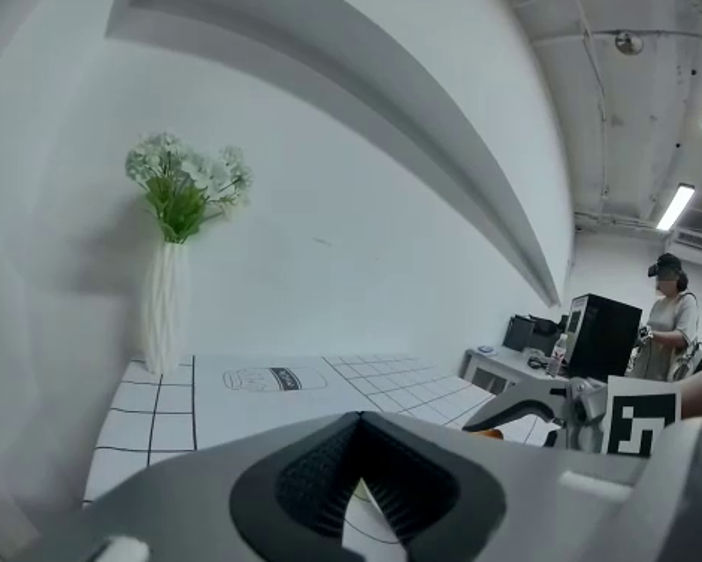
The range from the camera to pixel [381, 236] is 61.0 centimetres.
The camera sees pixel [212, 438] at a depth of 20.6 centimetres.
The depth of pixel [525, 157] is 78.3 centimetres.
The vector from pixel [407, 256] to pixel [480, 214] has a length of 54.1 centimetres.
